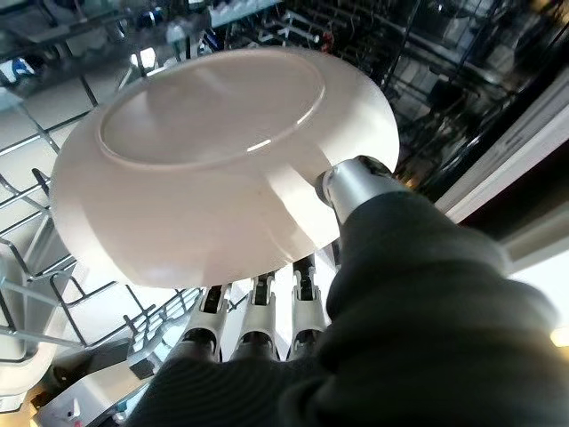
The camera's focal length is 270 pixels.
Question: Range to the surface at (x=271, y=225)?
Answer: 4.6 in

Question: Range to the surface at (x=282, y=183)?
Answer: 4.6 in

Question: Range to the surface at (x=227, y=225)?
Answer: 4.6 in

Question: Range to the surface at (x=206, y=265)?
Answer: 4.6 in

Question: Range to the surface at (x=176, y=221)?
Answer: 4.6 in

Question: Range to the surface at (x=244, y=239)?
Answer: 4.6 in

